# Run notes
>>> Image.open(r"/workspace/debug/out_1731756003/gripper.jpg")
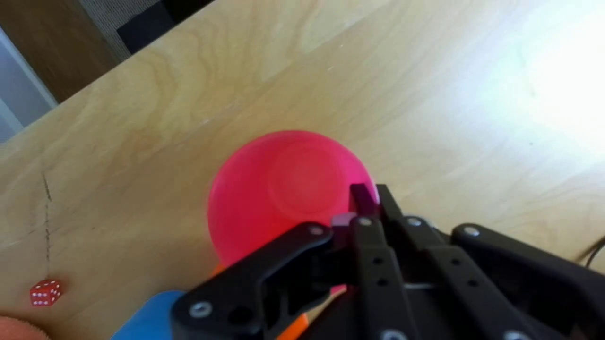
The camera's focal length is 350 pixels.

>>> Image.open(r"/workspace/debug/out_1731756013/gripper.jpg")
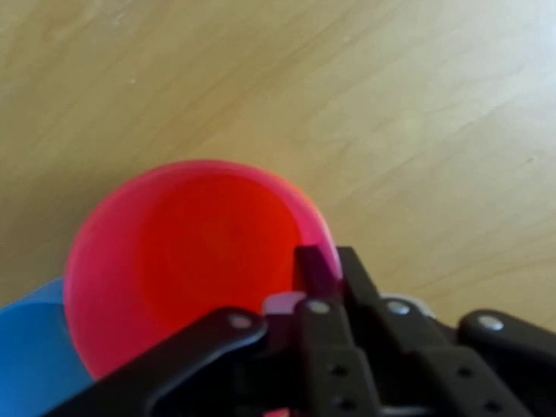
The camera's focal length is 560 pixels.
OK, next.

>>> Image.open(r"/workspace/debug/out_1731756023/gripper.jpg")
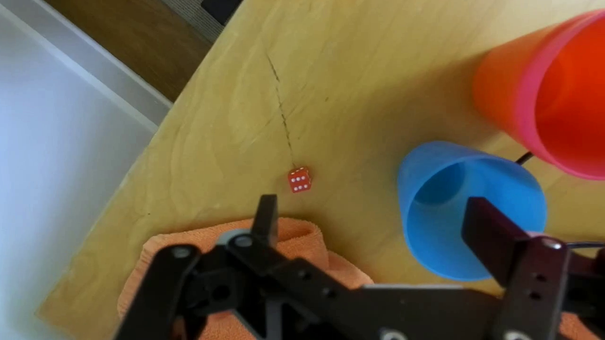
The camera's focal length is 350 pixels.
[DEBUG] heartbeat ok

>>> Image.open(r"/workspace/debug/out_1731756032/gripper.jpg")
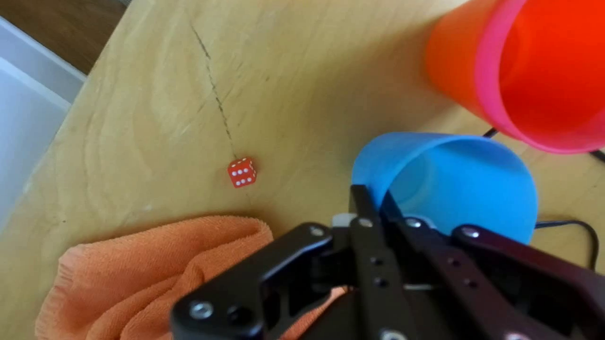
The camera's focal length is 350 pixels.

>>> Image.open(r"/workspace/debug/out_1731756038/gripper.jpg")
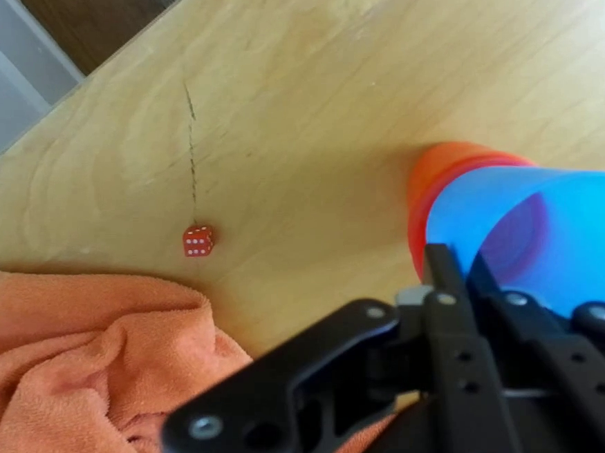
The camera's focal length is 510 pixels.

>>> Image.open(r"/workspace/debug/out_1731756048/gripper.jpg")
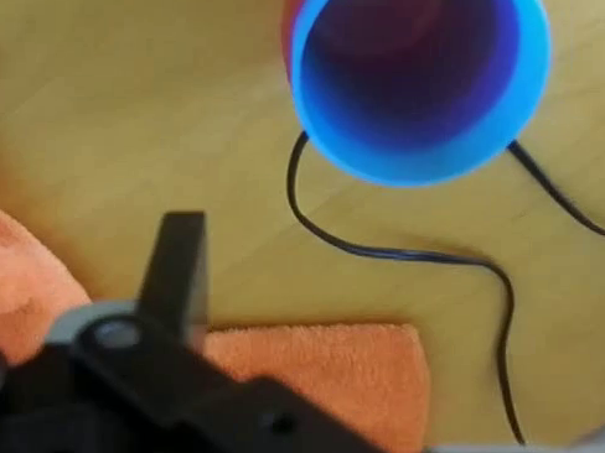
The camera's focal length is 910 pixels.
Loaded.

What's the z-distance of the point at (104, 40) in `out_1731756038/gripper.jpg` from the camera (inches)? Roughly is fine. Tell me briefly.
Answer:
43 inches from the camera.
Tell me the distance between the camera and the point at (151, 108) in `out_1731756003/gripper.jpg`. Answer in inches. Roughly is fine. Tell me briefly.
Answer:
Roughly 10 inches.
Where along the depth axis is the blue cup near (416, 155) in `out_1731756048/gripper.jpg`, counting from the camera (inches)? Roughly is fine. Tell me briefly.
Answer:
Roughly 11 inches.
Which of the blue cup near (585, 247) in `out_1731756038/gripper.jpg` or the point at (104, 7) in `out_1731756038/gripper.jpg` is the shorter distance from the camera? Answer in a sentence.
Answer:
The blue cup near (585, 247) in `out_1731756038/gripper.jpg` sits closer.
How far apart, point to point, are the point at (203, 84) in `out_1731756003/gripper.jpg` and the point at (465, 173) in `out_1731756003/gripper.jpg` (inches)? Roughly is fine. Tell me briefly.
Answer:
9 inches
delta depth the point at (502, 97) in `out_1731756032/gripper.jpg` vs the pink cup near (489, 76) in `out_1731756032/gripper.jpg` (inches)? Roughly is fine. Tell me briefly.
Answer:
3 inches, approximately.
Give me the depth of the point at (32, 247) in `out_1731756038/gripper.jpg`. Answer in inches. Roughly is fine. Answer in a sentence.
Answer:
Its depth is about 14 inches.
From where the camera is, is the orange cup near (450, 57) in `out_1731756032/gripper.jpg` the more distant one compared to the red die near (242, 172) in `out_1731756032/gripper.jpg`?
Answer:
no
